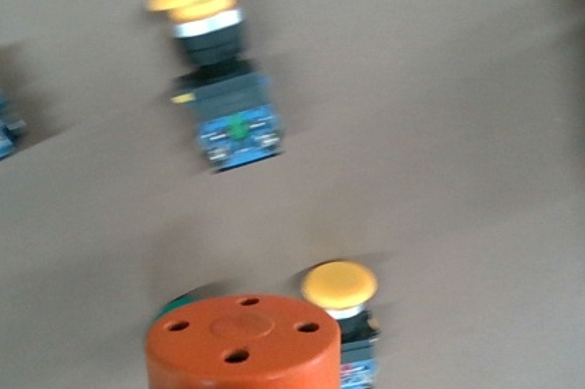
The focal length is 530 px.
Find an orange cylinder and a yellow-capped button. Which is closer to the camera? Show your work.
Orange cylinder: at (245, 367), depth: about 10.4 cm
Yellow-capped button: at (342, 284), depth: about 29.0 cm
Comparison: 10.4 < 29.0
Answer: orange cylinder
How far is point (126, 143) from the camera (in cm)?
25.8
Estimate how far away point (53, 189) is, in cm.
26.2
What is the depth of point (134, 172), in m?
0.265
